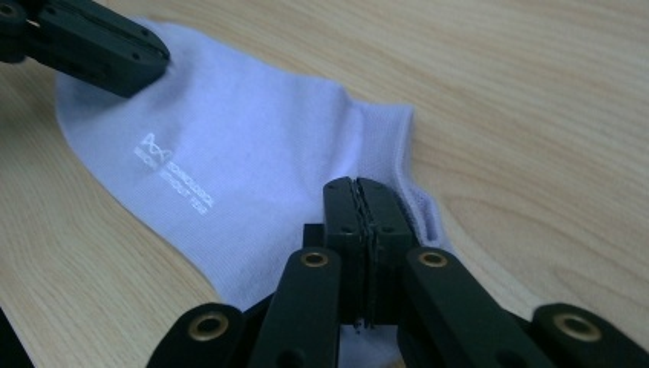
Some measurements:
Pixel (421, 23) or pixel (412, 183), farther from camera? pixel (421, 23)
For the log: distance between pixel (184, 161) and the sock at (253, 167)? 2.7 centimetres
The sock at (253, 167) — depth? 10.9 centimetres
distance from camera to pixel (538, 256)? 10.4 centimetres
